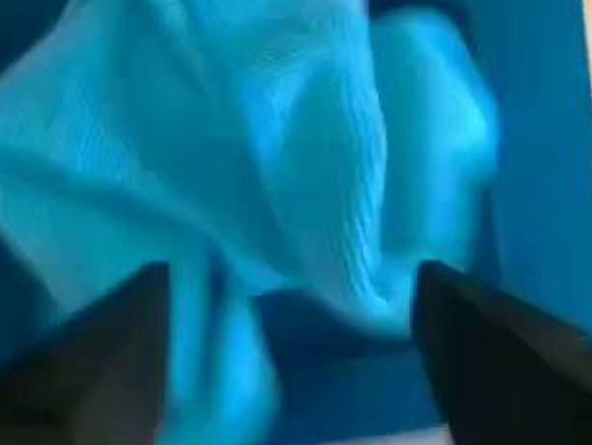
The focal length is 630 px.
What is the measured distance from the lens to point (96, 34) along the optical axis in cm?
15.3

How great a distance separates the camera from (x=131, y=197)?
0.154 m

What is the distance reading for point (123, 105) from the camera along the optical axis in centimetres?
15.3

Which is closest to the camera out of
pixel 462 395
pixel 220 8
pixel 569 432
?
pixel 569 432

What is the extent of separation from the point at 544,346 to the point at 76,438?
0.053 metres

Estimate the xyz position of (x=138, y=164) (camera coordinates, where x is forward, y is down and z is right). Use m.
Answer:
(0.153, -0.014, -0.039)

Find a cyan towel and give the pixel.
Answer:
(231, 121)

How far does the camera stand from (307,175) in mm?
151

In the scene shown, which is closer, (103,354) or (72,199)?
(103,354)

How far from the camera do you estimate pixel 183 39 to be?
0.483 feet

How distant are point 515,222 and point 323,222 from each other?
0.497ft

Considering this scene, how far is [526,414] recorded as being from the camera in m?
0.076

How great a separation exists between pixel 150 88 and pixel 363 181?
0.188 ft

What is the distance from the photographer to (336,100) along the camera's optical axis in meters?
0.149

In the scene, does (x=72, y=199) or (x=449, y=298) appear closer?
(x=449, y=298)

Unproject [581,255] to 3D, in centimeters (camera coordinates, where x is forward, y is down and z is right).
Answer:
(25.9, 1.2, 11.1)

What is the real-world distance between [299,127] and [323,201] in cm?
1.9

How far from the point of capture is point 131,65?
15.3 cm
